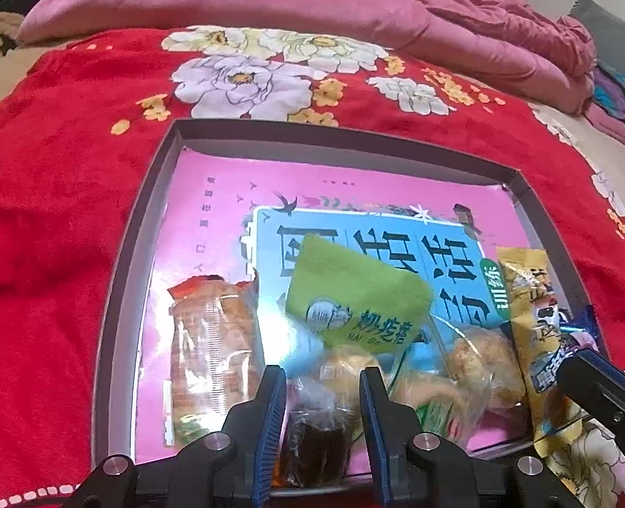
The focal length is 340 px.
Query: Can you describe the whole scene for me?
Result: A shallow tray with a dark rim sits on a red cloth patterned with large pale flowers, with pink bedding behind it. Inside, several wrapped snacks, including a green pouch and a gold packet, lie on a pink and blue printed surface with Chinese characters. The black fingers of a gripper reach in from the bottom of the view.
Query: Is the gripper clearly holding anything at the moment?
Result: No, nothing clearly held
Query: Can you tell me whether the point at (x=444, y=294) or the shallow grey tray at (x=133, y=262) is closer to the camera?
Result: The shallow grey tray at (x=133, y=262).
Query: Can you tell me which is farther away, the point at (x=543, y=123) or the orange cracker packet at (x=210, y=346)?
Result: The point at (x=543, y=123).
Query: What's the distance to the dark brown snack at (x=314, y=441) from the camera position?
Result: 4 inches.
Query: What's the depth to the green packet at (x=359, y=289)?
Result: 5 inches.
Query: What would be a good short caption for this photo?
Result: Wrapped snacks in a tray
